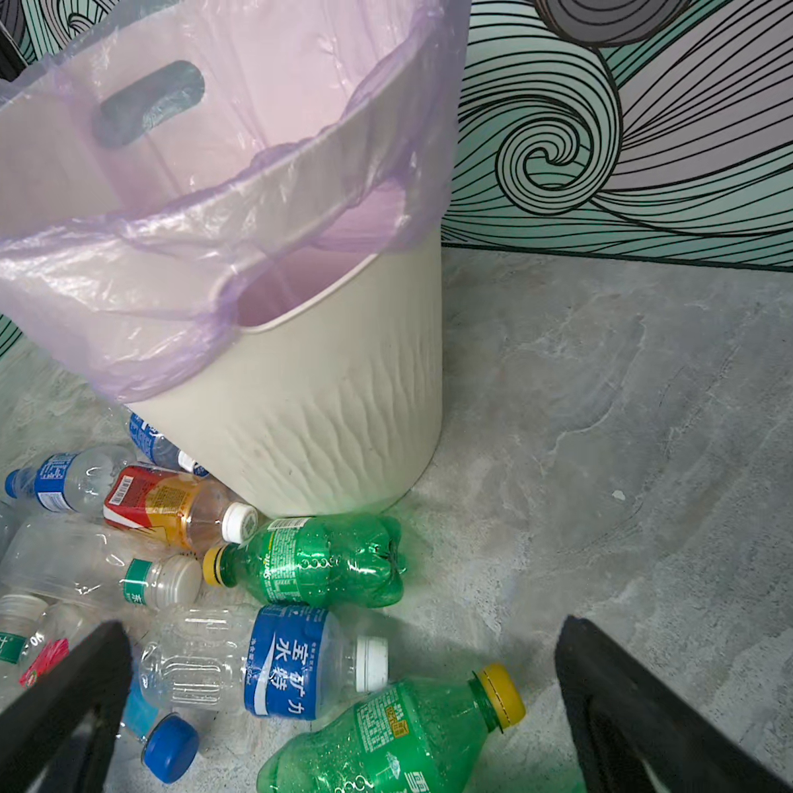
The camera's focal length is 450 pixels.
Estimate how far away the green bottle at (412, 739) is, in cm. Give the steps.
Real size ≈ 15.5 cm
Endpoints: (262, 767), (520, 720)
Size in pixels = √((520 − 262)² + (767 − 720)²) = 262 px
Distance = focal length × real size ÷ size in pixels = 450 × 15.5 ÷ 262 = 26.6 cm
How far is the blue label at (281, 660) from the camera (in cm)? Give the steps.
Real size ≈ 4.6 cm
Endpoints: (248, 657), (319, 665)
Size in pixels = √((319 − 248)² + (665 − 657)²) = 71 px
Distance = focal length × real size ÷ size in pixels = 450 × 4.6 ÷ 71 = 29.2 cm
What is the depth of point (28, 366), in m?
0.637
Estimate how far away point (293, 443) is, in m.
0.262
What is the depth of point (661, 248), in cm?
47.7
